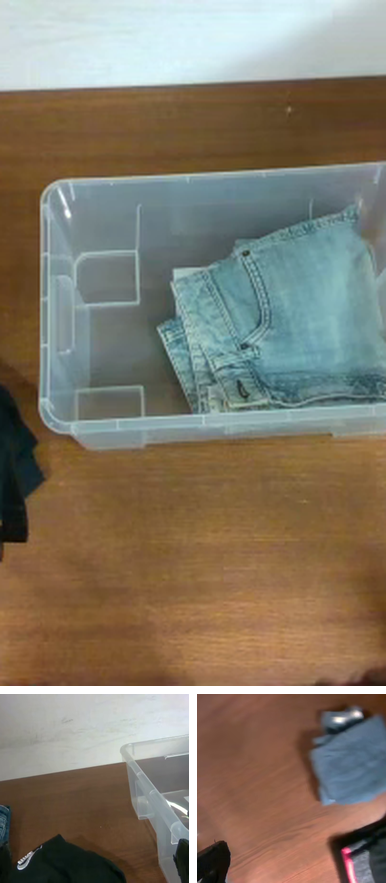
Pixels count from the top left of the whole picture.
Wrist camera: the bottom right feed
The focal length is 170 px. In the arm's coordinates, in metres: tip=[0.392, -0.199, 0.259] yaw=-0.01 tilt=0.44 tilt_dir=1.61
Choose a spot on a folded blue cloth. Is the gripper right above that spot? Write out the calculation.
Folded blue cloth: at (361, 760)
Where the gripper would land: (313, 806)
Gap right in the image ≈ 0.088 m
Gap up in the image ≈ 0.090 m
Image right, in the arm's axes = (cos(yaw), sin(yaw)) = (cos(-0.01), sin(-0.01)) = (1.000, -0.010)
Image up, in the arm's axes = (-sin(yaw), cos(yaw)) = (0.010, 1.000)
Move = gap right × image right + gap up × image up = 0.088 × (1.000, -0.010) + 0.090 × (0.010, 1.000) = (0.089, 0.089) m
Goal = tip + move = (0.392, -0.199) + (0.089, 0.089) = (0.481, -0.110) m
Distance to move = √(0.089² + 0.089²) = 0.126 m
Lined up (within 0.02 m)? 0.126 ≥ 0.02, so no
